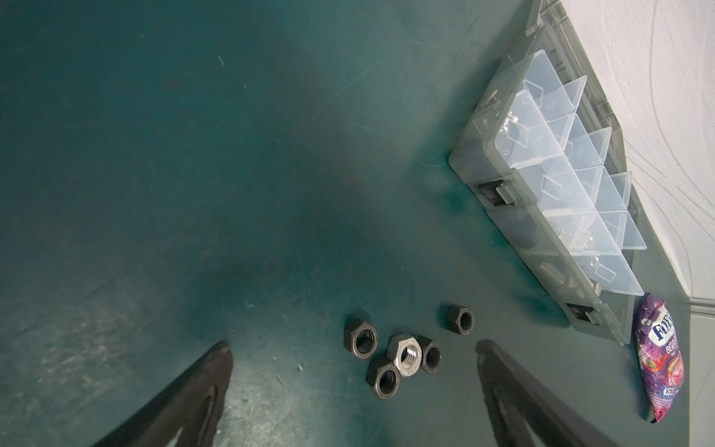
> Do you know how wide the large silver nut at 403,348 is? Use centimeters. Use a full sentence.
A gripper closing on the large silver nut at 403,348 needs an opening of about 2.8 cm.
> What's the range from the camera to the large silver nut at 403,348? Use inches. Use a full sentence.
The large silver nut at 403,348 lies at roughly 7.1 in from the camera.
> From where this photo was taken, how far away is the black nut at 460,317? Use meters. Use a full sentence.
The black nut at 460,317 has a depth from the camera of 0.221 m.
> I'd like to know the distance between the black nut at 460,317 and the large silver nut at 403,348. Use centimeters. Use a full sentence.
Measured point to point, the black nut at 460,317 and the large silver nut at 403,348 are 7.2 cm apart.
